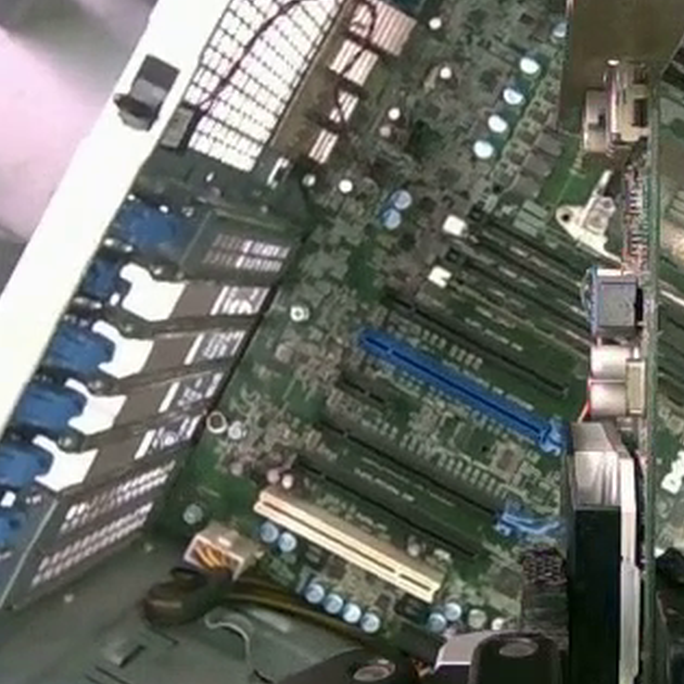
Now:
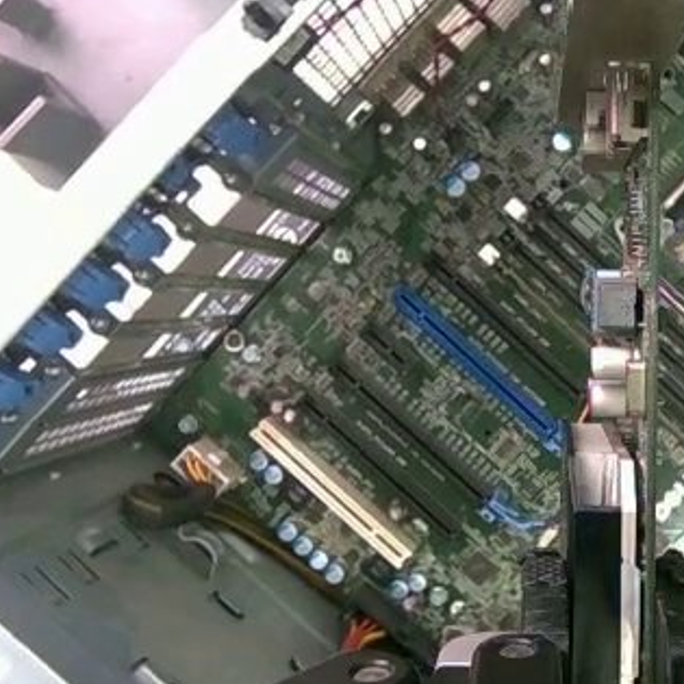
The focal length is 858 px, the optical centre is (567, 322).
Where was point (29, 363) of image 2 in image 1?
[9, 498]
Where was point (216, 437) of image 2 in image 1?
[223, 519]
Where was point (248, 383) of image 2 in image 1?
[240, 459]
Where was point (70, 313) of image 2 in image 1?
[36, 440]
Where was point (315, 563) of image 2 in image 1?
[349, 617]
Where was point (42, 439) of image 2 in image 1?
[45, 566]
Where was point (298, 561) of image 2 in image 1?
[332, 618]
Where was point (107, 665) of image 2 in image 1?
out of view
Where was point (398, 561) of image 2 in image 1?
[428, 595]
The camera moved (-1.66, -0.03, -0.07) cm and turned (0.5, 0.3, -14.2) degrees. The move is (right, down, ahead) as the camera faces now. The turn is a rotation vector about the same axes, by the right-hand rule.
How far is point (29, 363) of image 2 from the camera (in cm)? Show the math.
Same point in image 1: (9, 498)
Lens distortion: too large to triangulate
Depth by eye ≈ 26.0 cm
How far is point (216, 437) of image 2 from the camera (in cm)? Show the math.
Same point in image 1: (223, 519)
Lens distortion: small
With the camera's turn undone = (223, 519) rotated by (-0.5, -0.3, 14.2) degrees = (178, 436)
Shift in x = 178 - 216 = -38 px
Pixels from centre = 178 - 567 = -389 px
Depth = (focal length · move right - pixels from centre · move ahead) / shift = (858 · (-1.66) - (-389) · (-0.07)) / (-38) = (-1424.28 - 27.23) / (-38) = -1451.51 / (-38) = 38.2 cm
